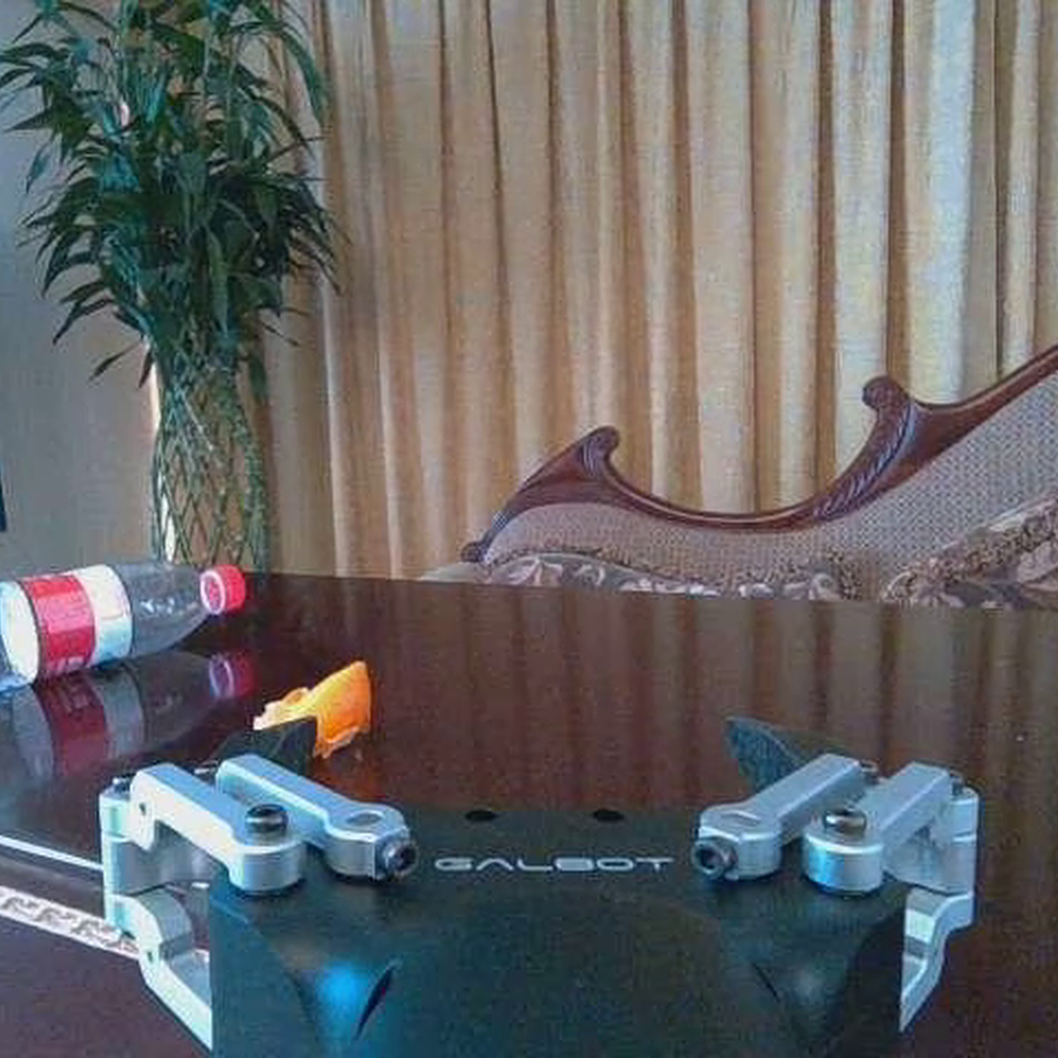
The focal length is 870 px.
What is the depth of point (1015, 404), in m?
1.541
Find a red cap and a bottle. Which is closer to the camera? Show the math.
Red cap: pixel (223, 583), depth ≈ 58.3 cm
Bottle: pixel (9, 633), depth ≈ 48.3 cm
Comparison: 48.3 < 58.3
Closer to the camera: bottle
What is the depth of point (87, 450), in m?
2.821
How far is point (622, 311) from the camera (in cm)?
233.9
